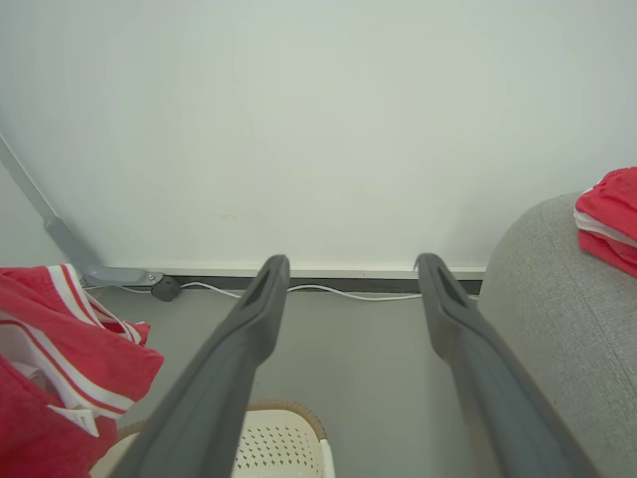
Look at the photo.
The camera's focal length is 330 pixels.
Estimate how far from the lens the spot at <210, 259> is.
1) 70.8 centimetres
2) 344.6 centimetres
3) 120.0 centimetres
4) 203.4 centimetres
1) 70.8 centimetres

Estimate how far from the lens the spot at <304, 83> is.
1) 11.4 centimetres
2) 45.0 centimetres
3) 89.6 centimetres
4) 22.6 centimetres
2) 45.0 centimetres

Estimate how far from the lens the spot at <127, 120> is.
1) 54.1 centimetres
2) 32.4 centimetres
1) 54.1 centimetres

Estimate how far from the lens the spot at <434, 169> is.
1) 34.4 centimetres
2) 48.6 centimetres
2) 48.6 centimetres

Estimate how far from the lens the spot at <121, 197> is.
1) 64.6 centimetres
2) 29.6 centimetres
1) 64.6 centimetres

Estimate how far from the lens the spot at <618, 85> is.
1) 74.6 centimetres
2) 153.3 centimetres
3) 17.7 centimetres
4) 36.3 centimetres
4) 36.3 centimetres

